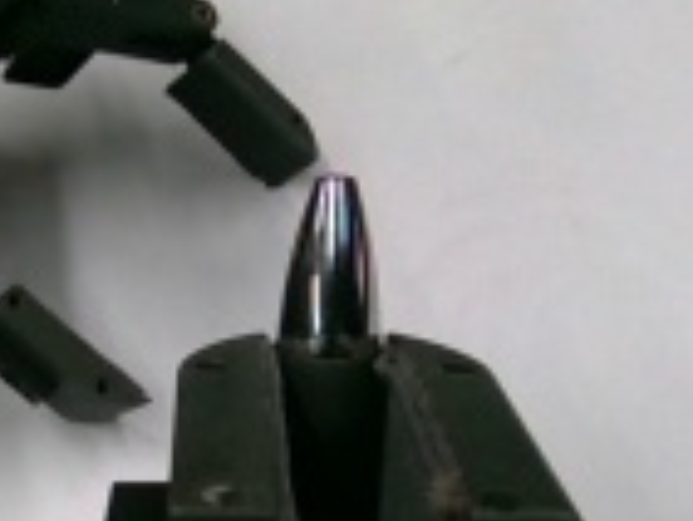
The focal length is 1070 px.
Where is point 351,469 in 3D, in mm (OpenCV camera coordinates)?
(0, 20, 99)

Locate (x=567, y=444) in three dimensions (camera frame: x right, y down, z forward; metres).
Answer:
(0.047, 0.040, 0.237)

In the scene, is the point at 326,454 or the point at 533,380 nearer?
the point at 326,454

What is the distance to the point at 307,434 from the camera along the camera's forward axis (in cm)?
10.0

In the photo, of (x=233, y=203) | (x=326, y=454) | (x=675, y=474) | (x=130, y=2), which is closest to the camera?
(x=326, y=454)

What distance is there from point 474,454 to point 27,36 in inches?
8.04

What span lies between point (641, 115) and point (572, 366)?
0.291 ft

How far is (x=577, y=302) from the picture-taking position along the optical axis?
264mm

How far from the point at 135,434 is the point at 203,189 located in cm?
8.3

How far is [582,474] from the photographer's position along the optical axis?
9.14 inches

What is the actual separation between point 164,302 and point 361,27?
12.0 centimetres

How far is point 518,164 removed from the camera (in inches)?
11.67

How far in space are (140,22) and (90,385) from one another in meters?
0.10

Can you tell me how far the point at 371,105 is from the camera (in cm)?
31.8

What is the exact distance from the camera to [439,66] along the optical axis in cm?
32.7

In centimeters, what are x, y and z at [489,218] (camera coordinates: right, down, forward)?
(3.6, -1.0, 28.4)

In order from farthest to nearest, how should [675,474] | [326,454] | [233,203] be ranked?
1. [233,203]
2. [675,474]
3. [326,454]

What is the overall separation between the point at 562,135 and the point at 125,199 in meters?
0.12

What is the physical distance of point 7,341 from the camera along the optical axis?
0.22m

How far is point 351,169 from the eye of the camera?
0.986 feet

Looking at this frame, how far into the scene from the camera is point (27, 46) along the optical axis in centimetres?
25.7

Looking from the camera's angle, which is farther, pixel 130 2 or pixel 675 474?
pixel 130 2
